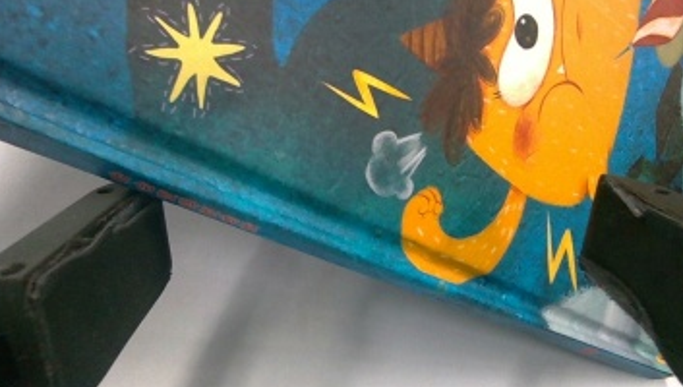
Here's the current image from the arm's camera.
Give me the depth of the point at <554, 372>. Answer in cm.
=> 15 cm
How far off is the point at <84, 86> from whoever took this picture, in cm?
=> 7 cm
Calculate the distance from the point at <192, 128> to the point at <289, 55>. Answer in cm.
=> 2 cm
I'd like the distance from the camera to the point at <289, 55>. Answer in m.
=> 0.08 m
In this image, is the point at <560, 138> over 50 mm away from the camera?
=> Yes
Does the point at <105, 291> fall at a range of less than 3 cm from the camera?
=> No
